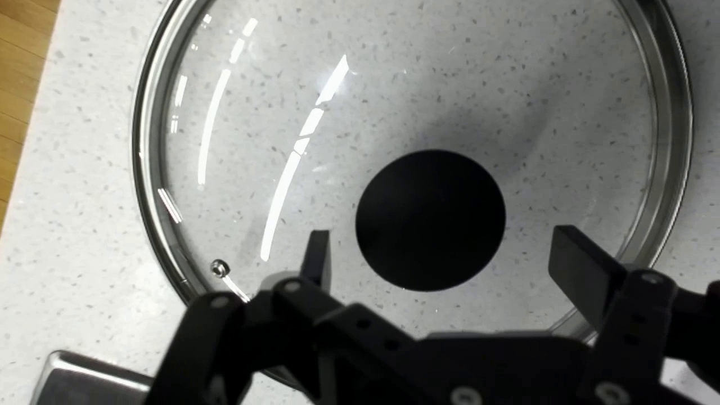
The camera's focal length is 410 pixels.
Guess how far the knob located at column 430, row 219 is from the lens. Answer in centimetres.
14.7 centimetres
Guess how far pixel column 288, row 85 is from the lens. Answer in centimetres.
20.4 centimetres
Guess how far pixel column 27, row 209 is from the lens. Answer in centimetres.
22.1 centimetres
